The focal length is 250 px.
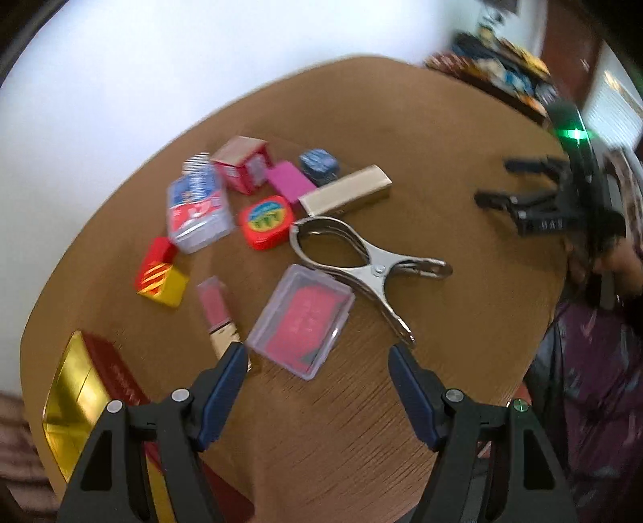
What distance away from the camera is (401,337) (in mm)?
164

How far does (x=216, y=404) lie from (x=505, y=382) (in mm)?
199

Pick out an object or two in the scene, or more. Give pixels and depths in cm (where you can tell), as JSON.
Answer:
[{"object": "lipstick", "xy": [214, 314], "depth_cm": 17.4}, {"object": "pink box", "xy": [289, 179], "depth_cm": 22.1}, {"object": "red tape measure", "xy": [267, 221], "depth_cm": 20.3}, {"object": "metal clamp", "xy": [361, 262]}, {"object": "red card", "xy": [305, 317], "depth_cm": 17.3}, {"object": "gold bar box", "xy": [347, 191], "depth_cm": 19.9}]

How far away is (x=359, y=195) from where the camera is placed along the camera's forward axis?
19.8 centimetres

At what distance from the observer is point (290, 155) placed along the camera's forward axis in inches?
10.38

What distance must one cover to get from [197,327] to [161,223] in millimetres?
148

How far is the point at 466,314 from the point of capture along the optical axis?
0.168 m

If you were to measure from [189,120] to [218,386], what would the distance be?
433mm

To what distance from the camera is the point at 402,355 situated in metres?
0.095

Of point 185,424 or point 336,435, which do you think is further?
point 336,435

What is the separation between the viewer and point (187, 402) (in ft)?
0.212

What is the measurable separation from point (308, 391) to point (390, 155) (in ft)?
0.818

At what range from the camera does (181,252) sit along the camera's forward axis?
0.733 ft

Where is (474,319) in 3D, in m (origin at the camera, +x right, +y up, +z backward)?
(0.123, -0.035, -0.165)

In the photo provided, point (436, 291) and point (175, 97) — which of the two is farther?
point (175, 97)

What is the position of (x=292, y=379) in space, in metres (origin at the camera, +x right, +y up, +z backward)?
(-0.018, -0.075, -0.165)

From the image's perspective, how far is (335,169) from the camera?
223mm
